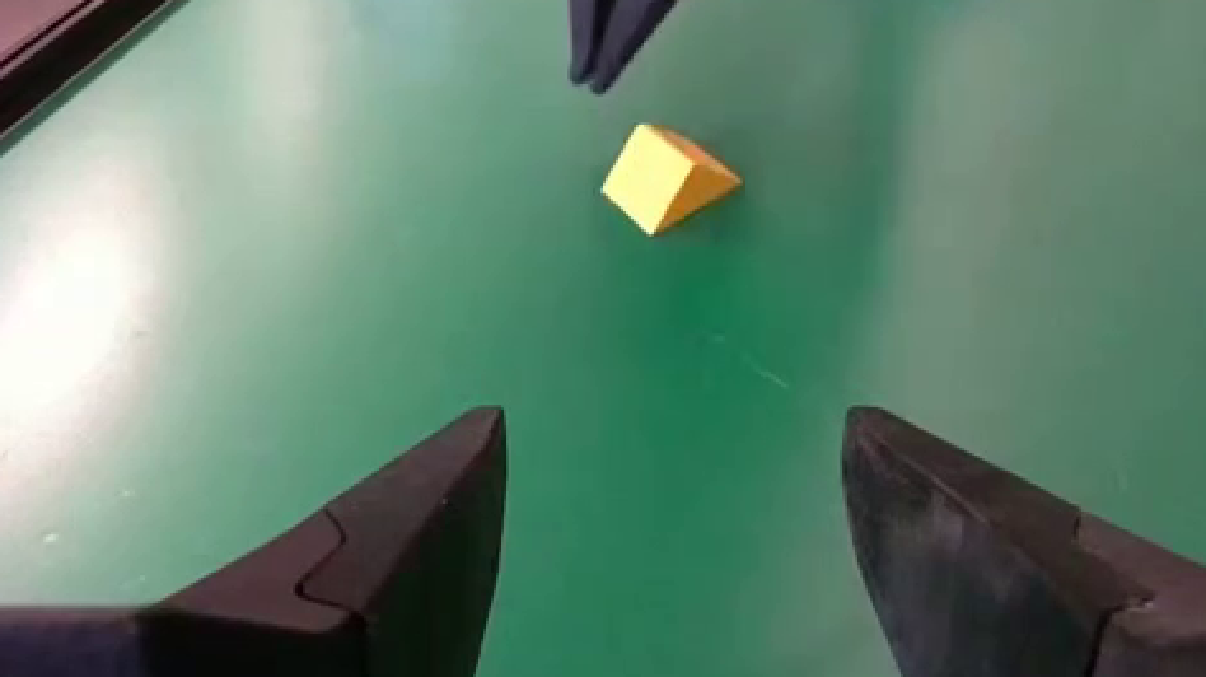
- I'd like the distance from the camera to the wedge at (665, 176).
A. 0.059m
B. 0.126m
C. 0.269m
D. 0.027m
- C.
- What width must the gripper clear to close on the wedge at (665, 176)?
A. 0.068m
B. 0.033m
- B.
